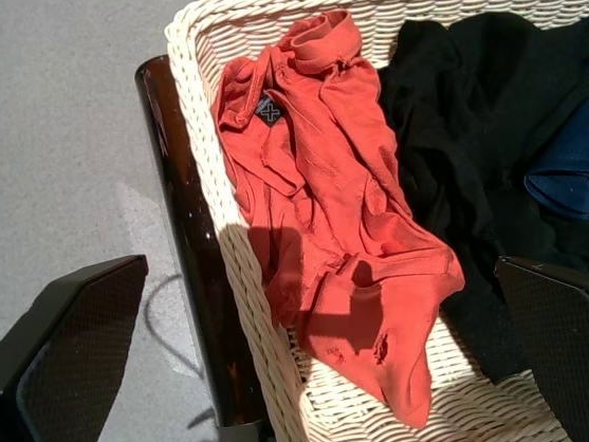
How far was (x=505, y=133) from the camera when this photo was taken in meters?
0.281

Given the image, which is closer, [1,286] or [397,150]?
[397,150]

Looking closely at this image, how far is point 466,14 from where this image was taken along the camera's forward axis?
337mm

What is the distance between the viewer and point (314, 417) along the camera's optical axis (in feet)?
0.864

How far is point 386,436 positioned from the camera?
0.259 meters

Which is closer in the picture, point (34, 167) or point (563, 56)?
point (563, 56)

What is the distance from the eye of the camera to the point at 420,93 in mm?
294

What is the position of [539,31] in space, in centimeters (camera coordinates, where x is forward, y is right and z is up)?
(29.0, 16.7, 13.0)

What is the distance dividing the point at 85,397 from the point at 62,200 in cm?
63.8

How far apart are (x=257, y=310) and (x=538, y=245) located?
0.644ft

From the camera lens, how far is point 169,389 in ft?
1.970

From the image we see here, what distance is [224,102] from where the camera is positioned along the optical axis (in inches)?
11.23

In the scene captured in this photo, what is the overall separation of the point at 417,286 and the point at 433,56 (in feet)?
0.575

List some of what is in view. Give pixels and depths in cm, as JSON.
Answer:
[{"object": "dark stand", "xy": [188, 237], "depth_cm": 29.5}]

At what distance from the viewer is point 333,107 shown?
0.273 metres

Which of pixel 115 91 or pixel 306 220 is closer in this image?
pixel 306 220

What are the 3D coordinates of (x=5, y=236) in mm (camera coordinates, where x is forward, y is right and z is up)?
(608, -443, -23)

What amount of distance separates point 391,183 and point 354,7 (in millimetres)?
136
